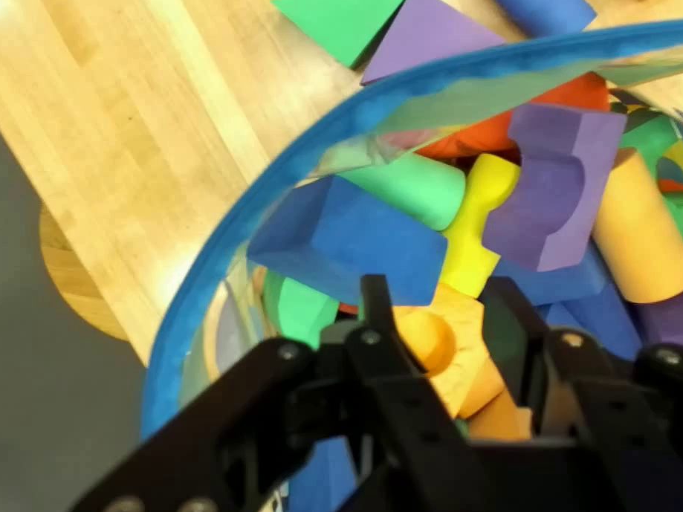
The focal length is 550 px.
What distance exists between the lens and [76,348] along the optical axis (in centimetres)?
168.4

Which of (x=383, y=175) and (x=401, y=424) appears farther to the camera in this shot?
(x=383, y=175)

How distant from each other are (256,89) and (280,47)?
0.125ft

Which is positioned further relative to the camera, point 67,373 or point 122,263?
point 67,373

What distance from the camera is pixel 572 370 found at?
0.373ft

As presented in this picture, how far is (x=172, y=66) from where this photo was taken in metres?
0.445

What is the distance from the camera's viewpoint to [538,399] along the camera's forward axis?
0.425ft

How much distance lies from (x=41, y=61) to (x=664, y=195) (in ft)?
1.575

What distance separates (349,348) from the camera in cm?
12.3

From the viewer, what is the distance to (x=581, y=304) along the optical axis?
0.304m

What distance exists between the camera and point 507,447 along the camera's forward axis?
9.5 centimetres

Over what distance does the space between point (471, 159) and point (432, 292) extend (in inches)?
3.37

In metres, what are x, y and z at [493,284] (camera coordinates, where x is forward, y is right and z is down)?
(0.163, 0.045, 0.008)

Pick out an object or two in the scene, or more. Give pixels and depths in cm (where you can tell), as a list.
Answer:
- round hollow [467, 343]
- purple notched block [545, 183]: 26.0 cm

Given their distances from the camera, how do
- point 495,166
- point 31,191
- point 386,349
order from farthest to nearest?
point 31,191 > point 495,166 > point 386,349

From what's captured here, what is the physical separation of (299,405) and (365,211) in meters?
0.149

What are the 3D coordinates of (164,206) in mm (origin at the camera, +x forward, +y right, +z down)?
(474, -154, -43)

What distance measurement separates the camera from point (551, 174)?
259 millimetres
